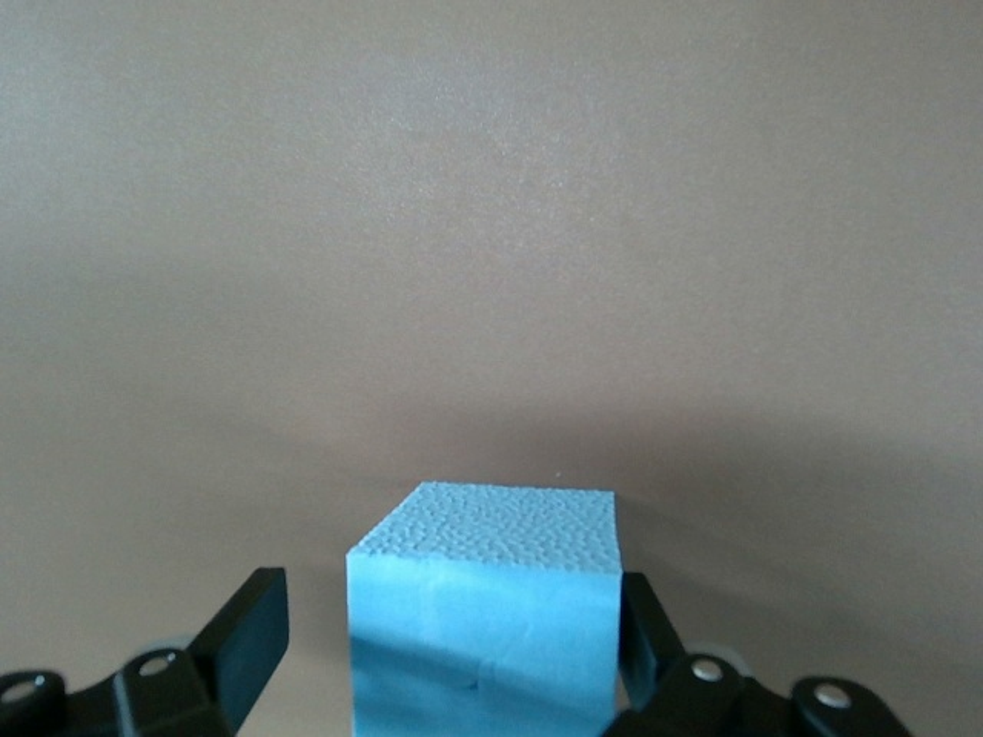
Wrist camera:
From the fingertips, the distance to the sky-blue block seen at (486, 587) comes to 44 millimeters.
